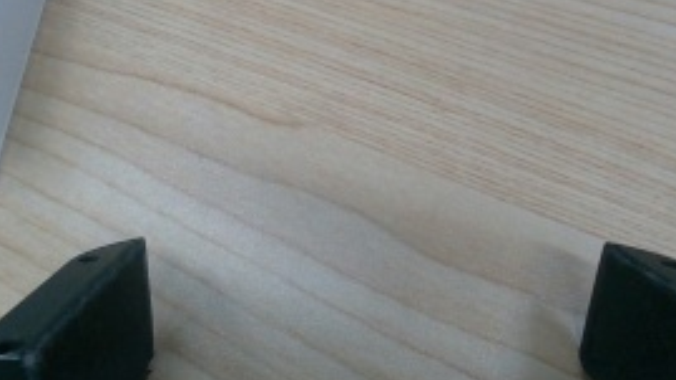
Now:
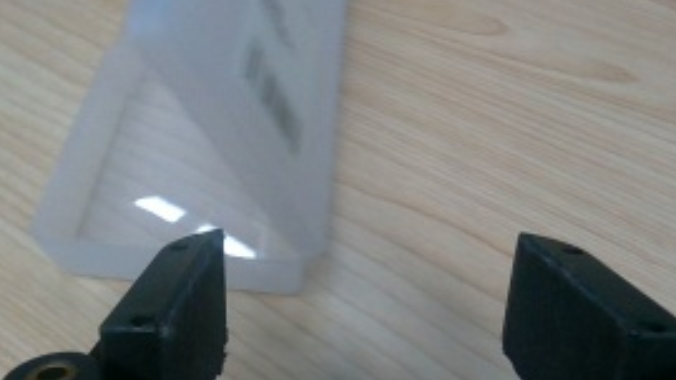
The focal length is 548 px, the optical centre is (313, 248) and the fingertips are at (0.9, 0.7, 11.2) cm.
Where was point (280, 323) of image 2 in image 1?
out of view
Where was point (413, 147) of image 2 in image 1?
[162, 10]
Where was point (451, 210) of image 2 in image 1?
[202, 77]
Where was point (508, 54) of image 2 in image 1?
out of view
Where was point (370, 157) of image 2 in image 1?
[102, 25]
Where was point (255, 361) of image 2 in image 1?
out of view
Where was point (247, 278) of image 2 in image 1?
out of view
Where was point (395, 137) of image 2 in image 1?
[140, 0]
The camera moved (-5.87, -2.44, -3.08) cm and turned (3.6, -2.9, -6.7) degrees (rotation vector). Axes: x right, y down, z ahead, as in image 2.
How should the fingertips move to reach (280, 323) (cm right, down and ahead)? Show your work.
Match in image 1: out of view, so can't triangulate
Depth ≈ 14.8 cm
Right of the camera = (x − centre x) × depth ÷ focal length = (280 − 313) × 14.8 ÷ 548 = -0.9 cm
Down from the camera = (y − centre y) × depth ÷ focal length = (323 − 248) × 14.8 ÷ 548 = 2.0 cm
From the fingertips = (right, down, depth) − fingertips = (-0.9, 2.0, 14.8) − (0.9, 0.7, 11.2) = (-1.8, 1.3, 3.6) cm
Would closing now pinch that exact spot? no
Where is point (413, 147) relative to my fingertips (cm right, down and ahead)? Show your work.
Match in image 1: (162, 10)
Lens distortion: small
With the camera's turn undone = (162, 10) rotated by (-3.6, 2.9, 6.7) degrees = (220, 39)
Parallax in x = 220 − 413 = -193 px
Pixels from centre = 220 − 313 = -93 px
Depth = (focal length × move right − pixels from centre × move ahead) ÷ parallax = (548 × (-5.87) − (-93) × (-3.08)) ÷ (-193) = (-3216.76 − 286.44) ÷ (-193) = -3503.2 ÷ (-193) = 18.2 cm
Right of the camera = (x − centre x) × depth ÷ focal length = (413 − 313) × 18.2 ÷ 548 = 3.3 cm
Down from the camera = (y − centre y) × depth ÷ focal length = (147 − 248) × 18.2 ÷ 548 = -3.4 cm
From the fingertips = (right, down, depth) − fingertips = (3.3, -3.4, 18.2) − (0.9, 0.7, 11.2) = (2.4, -4.1, 7.0) cm
Would closing now pinch that exact spot? no
